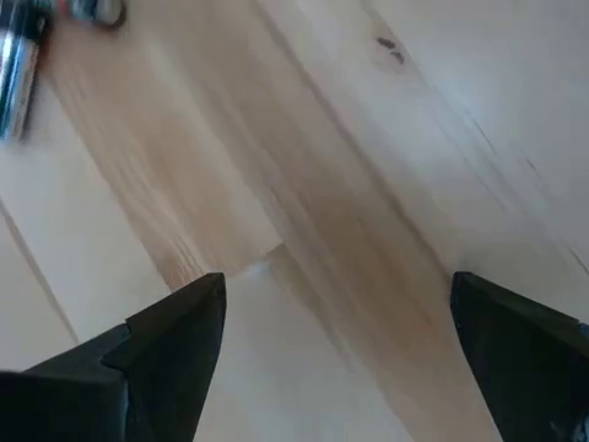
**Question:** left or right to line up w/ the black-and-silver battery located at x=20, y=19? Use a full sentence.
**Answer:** The lateral correction needed for the black-and-silver battery located at x=20, y=19 is to the left.

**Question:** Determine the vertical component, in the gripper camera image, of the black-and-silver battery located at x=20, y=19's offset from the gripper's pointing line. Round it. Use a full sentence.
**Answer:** In the wrist camera image, the vertical offset of the black-and-silver battery located at x=20, y=19 from the gripper's pointing line is 3 inches up.

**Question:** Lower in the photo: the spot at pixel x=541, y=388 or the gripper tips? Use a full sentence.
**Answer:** In the photo, the spot at pixel x=541, y=388 appears lower than the gripper tips.

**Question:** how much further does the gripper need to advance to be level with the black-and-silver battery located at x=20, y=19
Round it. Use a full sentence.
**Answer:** Measured along the approach axis, the fingertips are short of the black-and-silver battery located at x=20, y=19 by 2 inches.

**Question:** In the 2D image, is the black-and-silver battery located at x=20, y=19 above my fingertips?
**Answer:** Yes.

